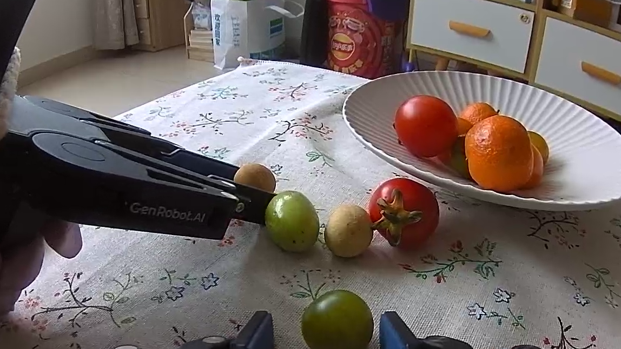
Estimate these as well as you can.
[request] Not the length, the width: how wide is the red tomato near x=402, y=208, in centimetres? Reply in plain English.
[reply] Something like 3.6 centimeters.
[request] How far does the camera sit from the white ribbed bowl, in centimetres? Reply in plain English.
[reply] About 22.6 centimeters from the camera.
[request] From the camera's point of view, is the red tomato near x=402, y=208 or the green fruit near x=336, y=323 farther away? Reply in plain English.
[reply] The red tomato lies farther out.
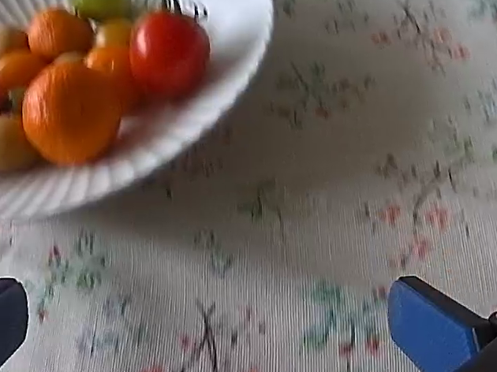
[request] How far does the camera sit from the red tomato near x=170, y=50, in centimetres? Reply in plain English.
[reply] About 23.8 centimeters from the camera.
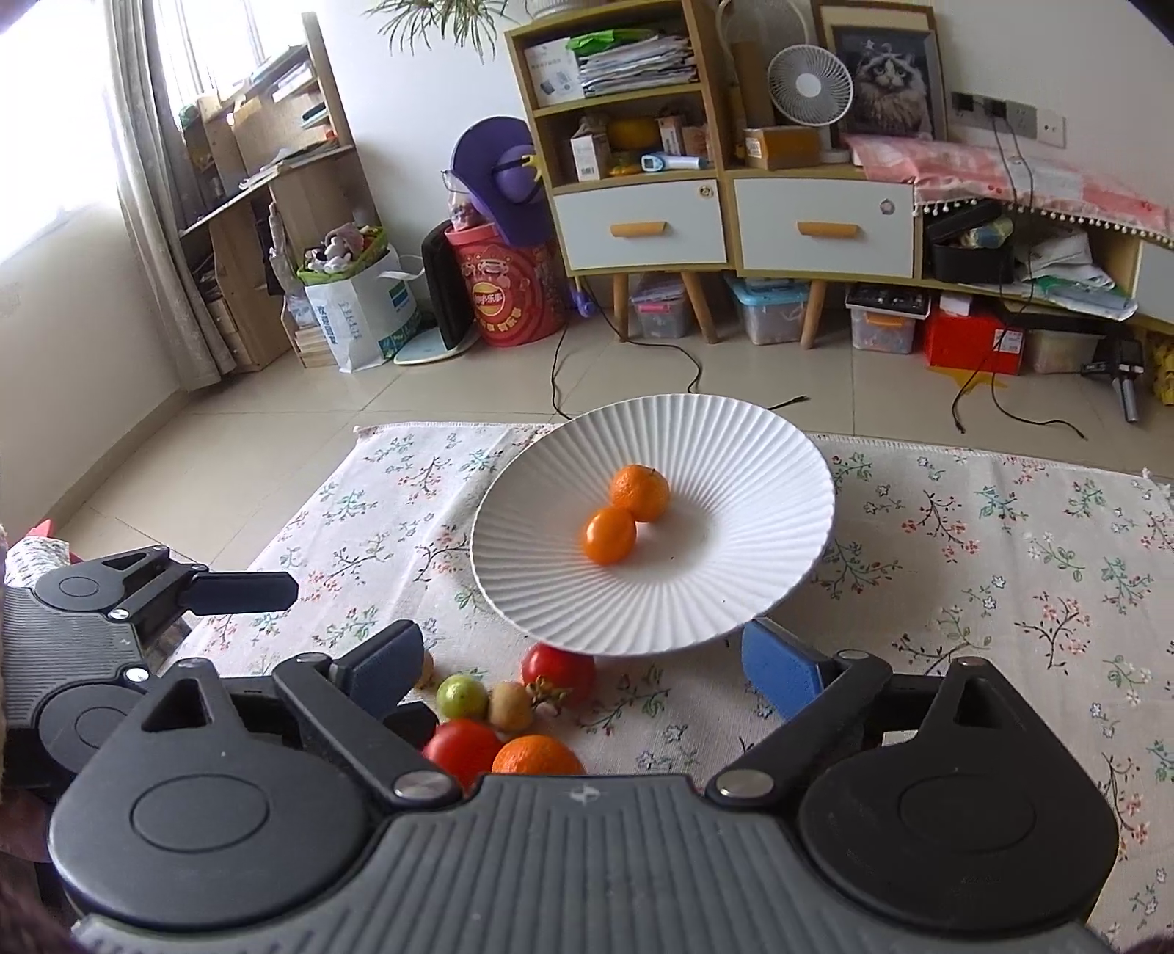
[request] How far does the camera sit from the white ribbed plate, in centimetres? Reply in plain English.
[reply] About 30.5 centimeters from the camera.
